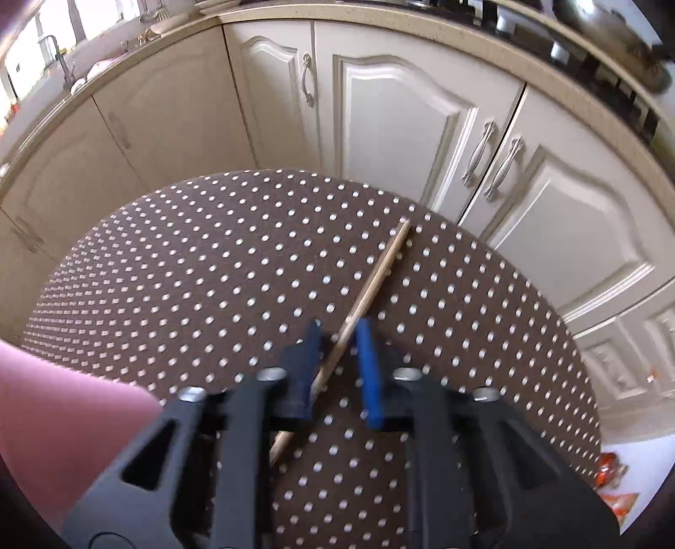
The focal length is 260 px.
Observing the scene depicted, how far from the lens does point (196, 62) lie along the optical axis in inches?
20.74

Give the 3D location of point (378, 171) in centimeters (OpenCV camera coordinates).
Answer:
(9.1, -20.9, 59.1)

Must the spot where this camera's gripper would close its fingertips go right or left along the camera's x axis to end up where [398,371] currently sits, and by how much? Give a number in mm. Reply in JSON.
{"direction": "right", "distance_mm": 19}

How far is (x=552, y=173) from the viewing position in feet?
0.93

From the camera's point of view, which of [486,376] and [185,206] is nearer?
[486,376]

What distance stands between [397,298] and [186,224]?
157 mm

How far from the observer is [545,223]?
34.3 cm

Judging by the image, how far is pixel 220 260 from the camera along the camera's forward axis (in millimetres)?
156

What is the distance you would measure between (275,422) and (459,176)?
1.579ft

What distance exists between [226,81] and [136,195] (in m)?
0.48

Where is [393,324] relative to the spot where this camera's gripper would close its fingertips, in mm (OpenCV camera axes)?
(28, -1, 7)

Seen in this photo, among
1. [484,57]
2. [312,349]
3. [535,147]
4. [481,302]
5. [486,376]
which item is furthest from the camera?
[535,147]

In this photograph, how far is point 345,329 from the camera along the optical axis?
0.442 ft

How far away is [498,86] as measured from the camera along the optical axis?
0.26 m

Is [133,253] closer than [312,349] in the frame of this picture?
No

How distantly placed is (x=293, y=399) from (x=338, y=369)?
2.27 inches

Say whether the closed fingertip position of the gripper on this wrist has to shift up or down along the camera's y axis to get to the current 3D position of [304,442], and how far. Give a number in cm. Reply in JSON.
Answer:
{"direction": "down", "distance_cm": 5.6}

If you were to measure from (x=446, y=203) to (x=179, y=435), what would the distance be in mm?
551

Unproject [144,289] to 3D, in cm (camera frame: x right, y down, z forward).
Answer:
(-13.8, 2.1, 14.6)

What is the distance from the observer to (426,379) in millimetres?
75

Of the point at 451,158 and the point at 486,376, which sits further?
the point at 451,158

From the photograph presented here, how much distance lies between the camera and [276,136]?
0.79m

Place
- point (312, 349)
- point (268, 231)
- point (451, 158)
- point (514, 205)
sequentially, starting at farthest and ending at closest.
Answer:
point (451, 158)
point (514, 205)
point (268, 231)
point (312, 349)

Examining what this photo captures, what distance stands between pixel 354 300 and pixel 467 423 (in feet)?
0.30

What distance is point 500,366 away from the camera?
0.398 ft

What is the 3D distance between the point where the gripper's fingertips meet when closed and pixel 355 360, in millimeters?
17

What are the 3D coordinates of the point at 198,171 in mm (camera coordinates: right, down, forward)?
(-524, -326, 821)
